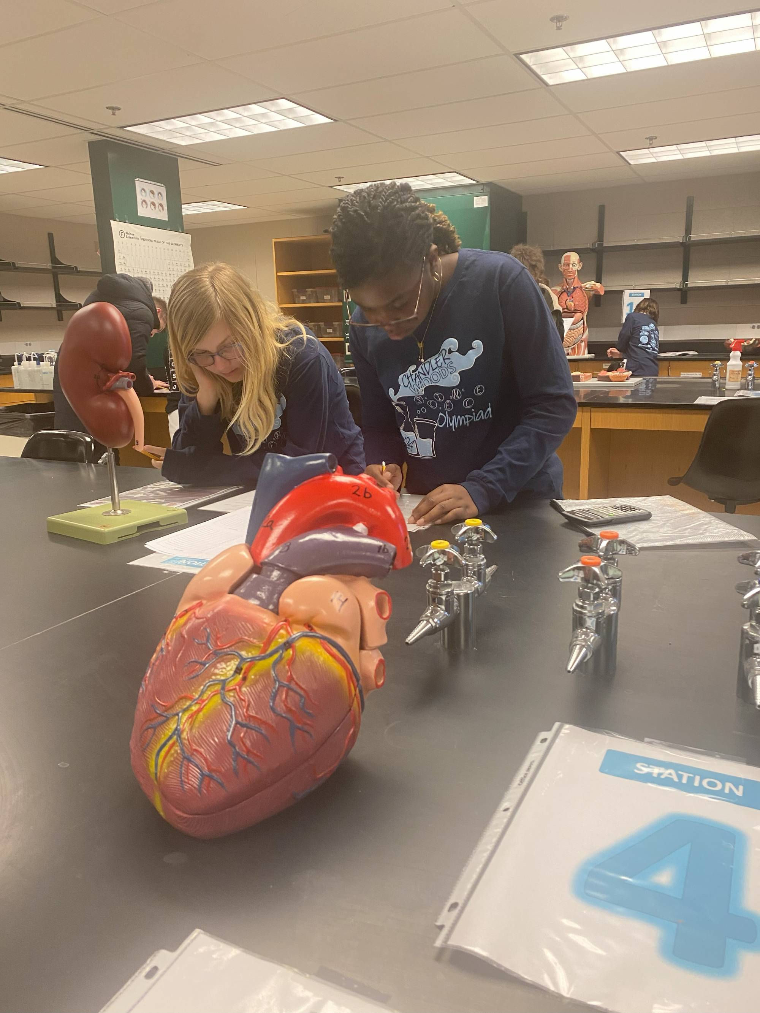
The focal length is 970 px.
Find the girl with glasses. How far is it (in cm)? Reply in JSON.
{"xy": [449, 360], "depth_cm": 143.6}
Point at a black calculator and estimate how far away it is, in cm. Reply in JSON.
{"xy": [604, 513], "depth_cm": 128.3}
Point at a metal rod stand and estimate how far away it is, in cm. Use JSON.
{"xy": [114, 488], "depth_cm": 133.8}
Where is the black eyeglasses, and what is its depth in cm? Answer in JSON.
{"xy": [402, 318], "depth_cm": 129.7}
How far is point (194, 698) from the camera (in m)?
0.718
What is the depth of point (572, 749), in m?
0.784
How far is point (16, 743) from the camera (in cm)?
82.5
